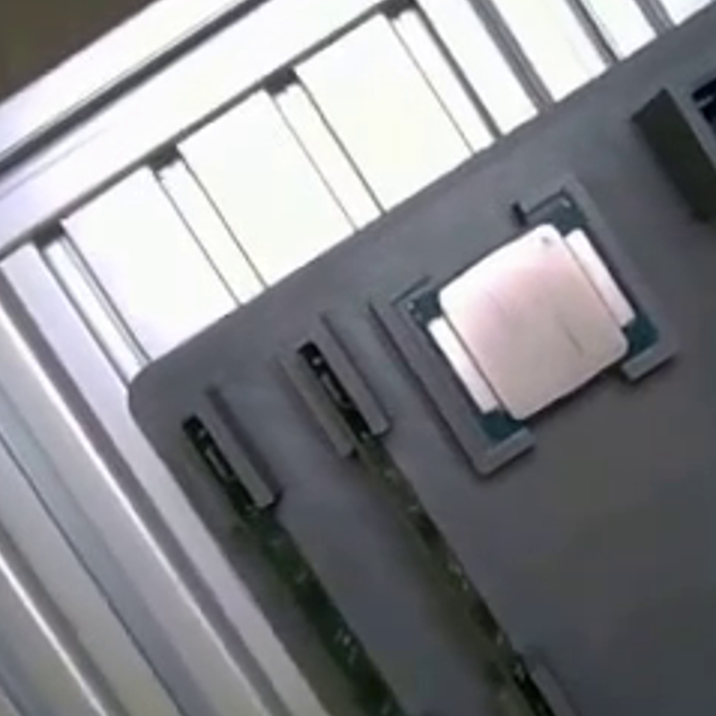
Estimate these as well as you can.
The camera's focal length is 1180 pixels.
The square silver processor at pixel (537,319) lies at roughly 12 in from the camera.
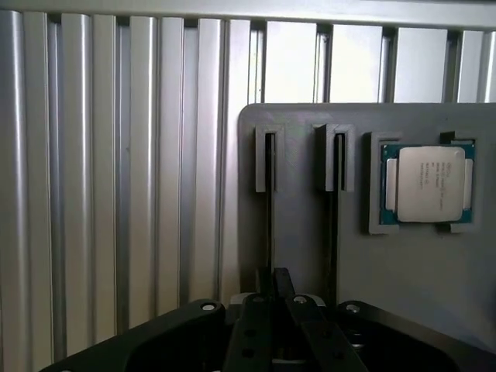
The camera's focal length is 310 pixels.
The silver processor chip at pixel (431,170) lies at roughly 7 in from the camera.
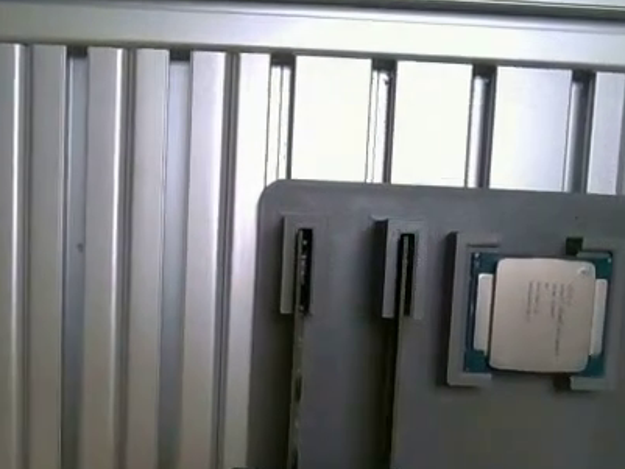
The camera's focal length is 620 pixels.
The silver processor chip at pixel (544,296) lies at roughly 9 in from the camera.
